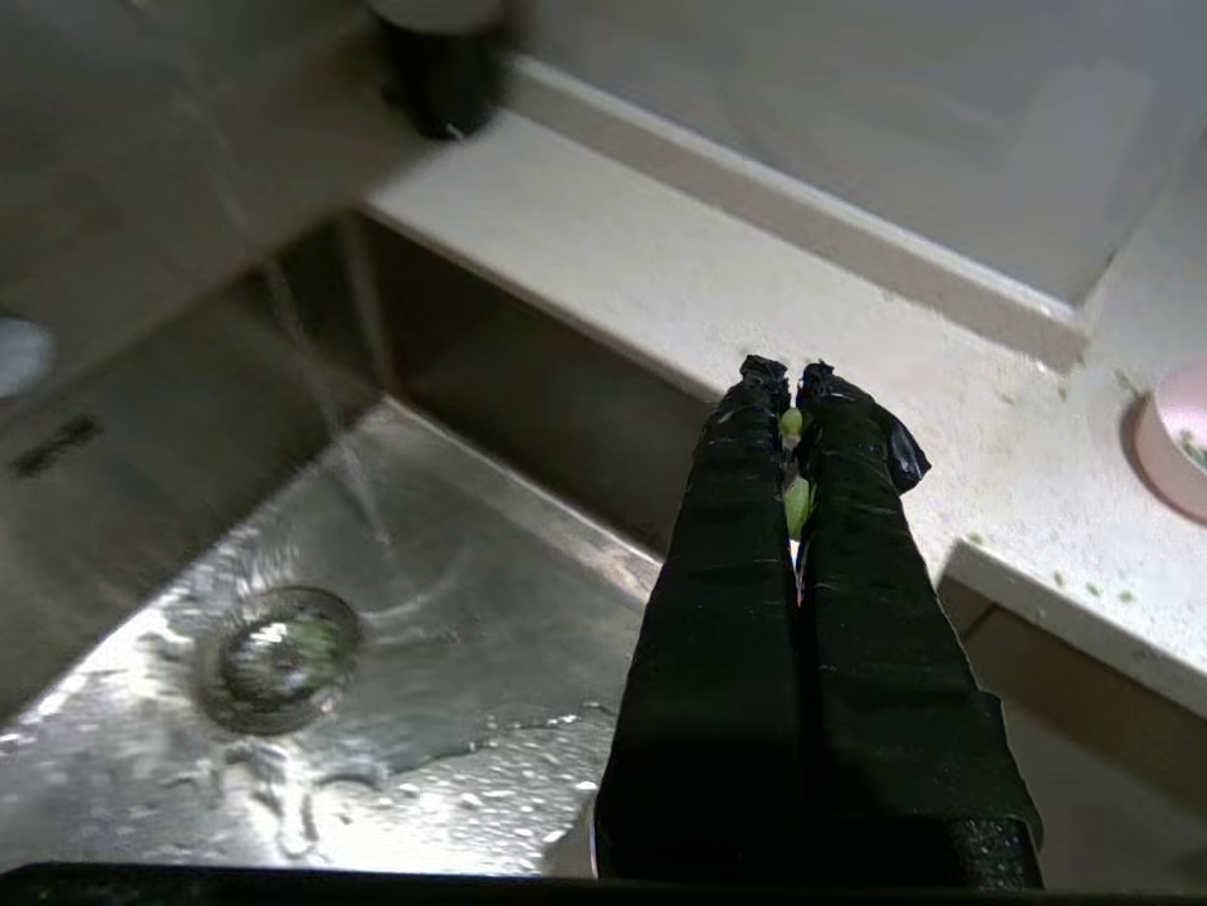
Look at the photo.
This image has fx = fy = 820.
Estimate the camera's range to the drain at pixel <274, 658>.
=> The depth is 60.0 cm.
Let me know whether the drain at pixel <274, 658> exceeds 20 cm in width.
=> No.
